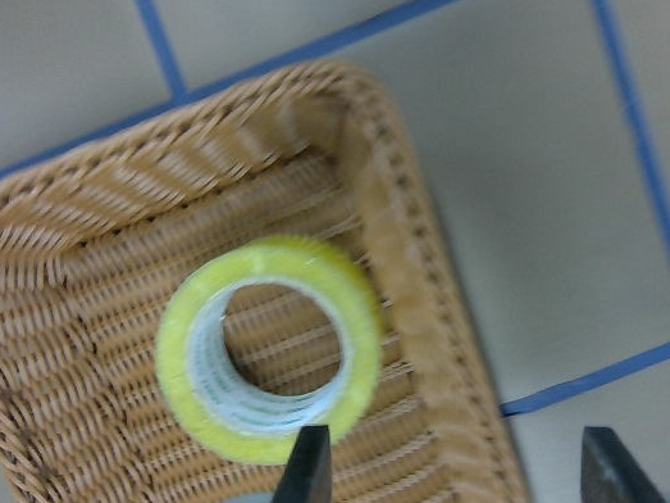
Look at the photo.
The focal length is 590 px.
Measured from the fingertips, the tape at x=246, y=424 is 20 cm away.
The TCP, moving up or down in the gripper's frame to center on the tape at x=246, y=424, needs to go 6 cm down.
